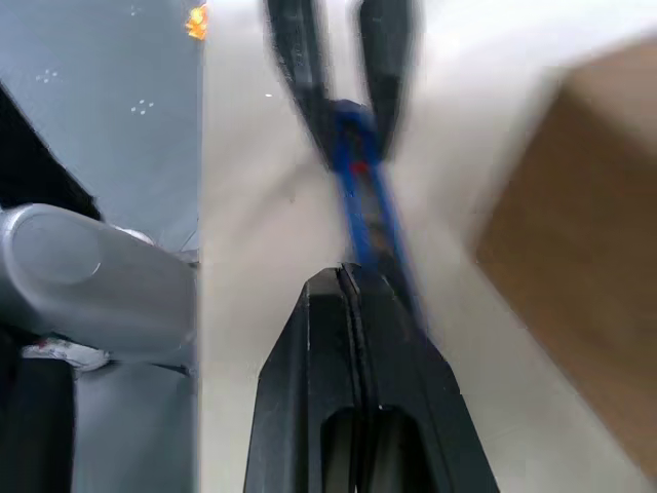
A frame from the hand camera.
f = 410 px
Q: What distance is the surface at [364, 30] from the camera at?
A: 11.8 centimeters.
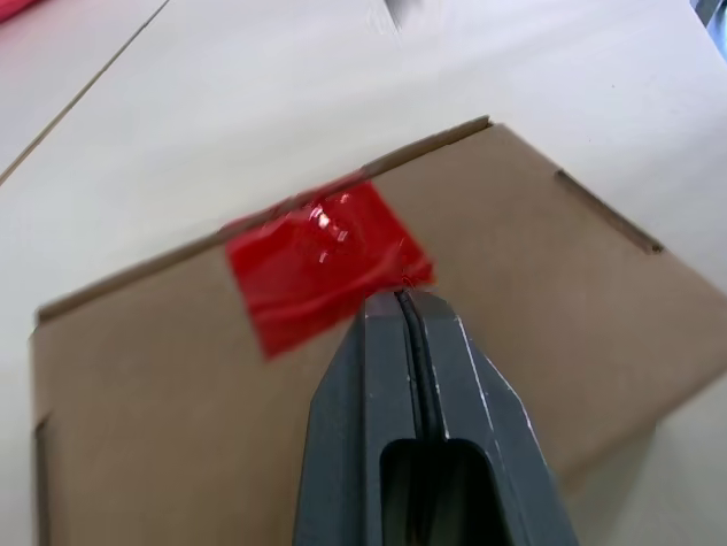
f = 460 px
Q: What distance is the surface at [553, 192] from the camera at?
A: 12.6 centimeters.
